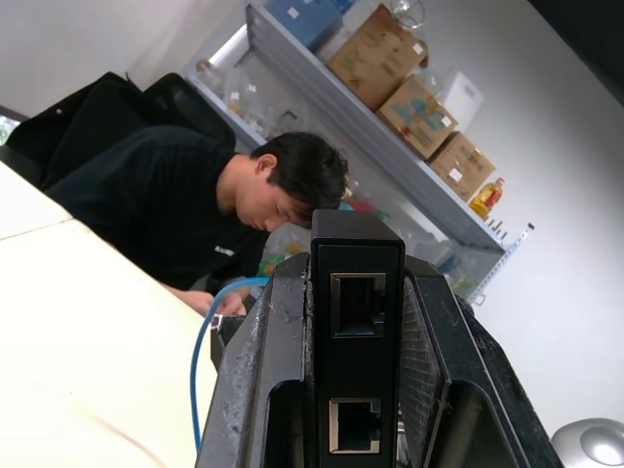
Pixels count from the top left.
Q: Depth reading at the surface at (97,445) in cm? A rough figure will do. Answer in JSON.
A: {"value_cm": 29}
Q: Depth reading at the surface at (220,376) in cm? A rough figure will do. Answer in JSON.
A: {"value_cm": 6}
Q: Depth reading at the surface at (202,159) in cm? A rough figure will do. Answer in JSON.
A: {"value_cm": 84}
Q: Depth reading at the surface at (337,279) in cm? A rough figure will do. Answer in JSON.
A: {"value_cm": 8}
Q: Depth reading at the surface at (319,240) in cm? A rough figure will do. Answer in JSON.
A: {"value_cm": 8}
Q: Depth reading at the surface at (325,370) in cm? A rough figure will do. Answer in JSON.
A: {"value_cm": 8}
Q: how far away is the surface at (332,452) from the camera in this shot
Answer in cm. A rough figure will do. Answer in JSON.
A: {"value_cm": 8}
